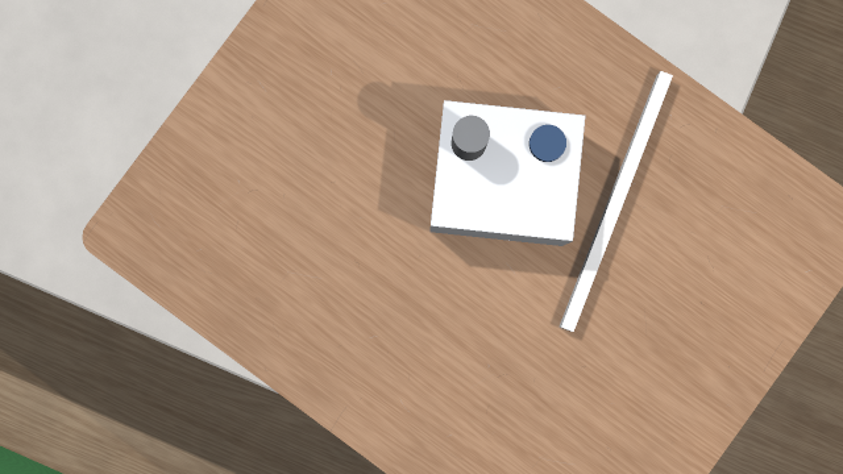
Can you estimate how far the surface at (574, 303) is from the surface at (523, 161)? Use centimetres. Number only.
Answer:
12.4
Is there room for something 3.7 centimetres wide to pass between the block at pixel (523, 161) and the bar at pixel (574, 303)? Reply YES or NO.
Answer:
NO
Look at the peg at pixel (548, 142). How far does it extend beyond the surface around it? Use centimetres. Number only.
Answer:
0.7
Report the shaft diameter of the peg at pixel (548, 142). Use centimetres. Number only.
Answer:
2.7
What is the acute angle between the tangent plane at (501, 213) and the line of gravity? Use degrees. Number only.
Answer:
90
